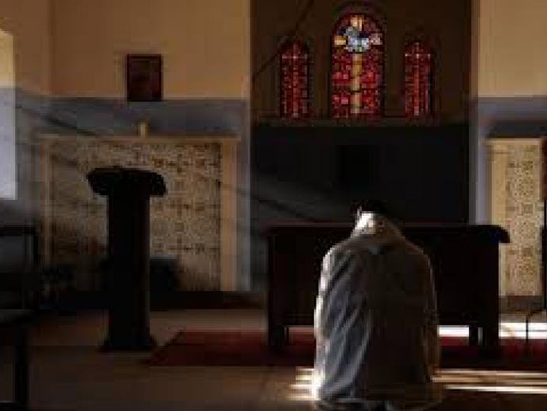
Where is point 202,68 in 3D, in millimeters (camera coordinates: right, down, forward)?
(-1002, -1921, 12991)

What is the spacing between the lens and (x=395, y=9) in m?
13.9

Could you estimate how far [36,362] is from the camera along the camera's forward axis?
828cm

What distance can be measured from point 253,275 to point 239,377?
5.70 metres

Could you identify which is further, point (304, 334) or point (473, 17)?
point (473, 17)

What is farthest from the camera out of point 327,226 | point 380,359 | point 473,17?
point 473,17

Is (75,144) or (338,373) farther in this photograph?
(75,144)

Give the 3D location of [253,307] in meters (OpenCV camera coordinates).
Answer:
(-0.28, 1.41, 12.83)

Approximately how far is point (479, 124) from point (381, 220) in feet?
21.1

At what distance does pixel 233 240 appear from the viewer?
12907mm

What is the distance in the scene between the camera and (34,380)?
7416mm

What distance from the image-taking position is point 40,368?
796cm

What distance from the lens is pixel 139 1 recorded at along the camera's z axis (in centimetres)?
1303

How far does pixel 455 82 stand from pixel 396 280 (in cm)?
844

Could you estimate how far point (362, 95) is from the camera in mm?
14007

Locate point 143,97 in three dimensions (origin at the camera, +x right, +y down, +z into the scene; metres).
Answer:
(-1.83, -1.52, 13.00)

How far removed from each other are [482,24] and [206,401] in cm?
733

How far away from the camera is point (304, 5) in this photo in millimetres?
13901

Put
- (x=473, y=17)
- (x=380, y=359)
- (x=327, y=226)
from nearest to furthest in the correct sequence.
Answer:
1. (x=380, y=359)
2. (x=327, y=226)
3. (x=473, y=17)

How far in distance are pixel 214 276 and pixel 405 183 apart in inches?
127

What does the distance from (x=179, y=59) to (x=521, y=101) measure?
473cm

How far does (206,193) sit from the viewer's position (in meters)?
12.8
